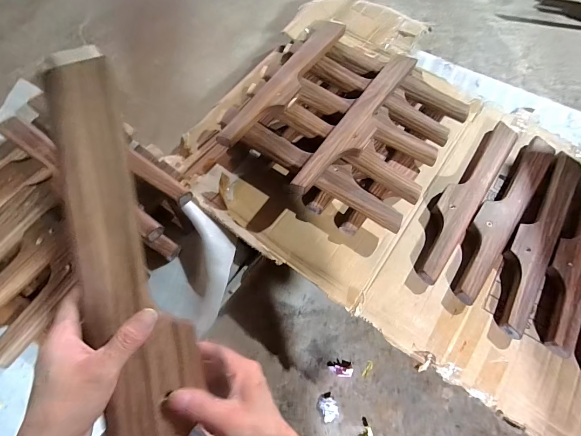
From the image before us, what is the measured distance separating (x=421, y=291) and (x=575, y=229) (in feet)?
1.532

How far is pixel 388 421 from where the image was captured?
78.5cm

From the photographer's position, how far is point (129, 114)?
1.153 metres

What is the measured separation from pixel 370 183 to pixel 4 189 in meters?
0.945

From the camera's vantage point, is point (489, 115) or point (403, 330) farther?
point (489, 115)

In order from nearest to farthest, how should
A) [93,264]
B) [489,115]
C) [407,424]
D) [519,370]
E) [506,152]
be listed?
[93,264]
[519,370]
[407,424]
[506,152]
[489,115]

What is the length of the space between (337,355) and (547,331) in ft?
1.616

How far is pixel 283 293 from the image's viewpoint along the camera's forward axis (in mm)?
913

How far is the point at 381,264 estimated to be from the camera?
0.791m

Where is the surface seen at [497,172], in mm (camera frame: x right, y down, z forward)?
(595, -129, 910)

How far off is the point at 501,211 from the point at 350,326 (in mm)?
508

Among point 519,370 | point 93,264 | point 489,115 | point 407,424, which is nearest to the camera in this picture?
point 93,264

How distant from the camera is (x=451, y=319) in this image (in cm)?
74.0

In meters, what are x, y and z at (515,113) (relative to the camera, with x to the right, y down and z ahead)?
(0.756, -0.352, 1.062)

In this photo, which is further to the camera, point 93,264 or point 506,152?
point 506,152

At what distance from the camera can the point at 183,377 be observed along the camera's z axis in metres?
0.304

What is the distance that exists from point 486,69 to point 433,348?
1.367m

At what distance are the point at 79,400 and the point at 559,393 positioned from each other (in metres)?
0.899

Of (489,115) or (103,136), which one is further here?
(489,115)

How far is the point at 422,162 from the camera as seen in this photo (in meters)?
0.884

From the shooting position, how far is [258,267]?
91.5 cm

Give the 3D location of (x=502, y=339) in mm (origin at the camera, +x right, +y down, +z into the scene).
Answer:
(483, 277, 719)

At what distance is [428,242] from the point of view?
0.815 m
